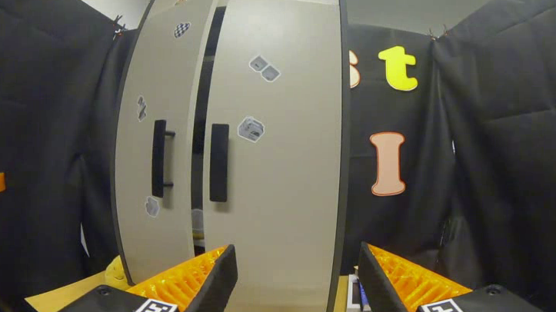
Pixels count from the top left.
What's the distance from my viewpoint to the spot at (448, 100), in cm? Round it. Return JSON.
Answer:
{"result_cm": 93}
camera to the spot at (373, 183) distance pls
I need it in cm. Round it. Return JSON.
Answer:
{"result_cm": 104}
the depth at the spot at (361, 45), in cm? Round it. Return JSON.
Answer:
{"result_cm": 107}
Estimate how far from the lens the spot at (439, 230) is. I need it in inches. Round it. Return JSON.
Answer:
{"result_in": 38}
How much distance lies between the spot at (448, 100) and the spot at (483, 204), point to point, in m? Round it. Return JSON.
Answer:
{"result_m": 0.57}
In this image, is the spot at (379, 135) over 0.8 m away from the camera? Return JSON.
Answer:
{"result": true}
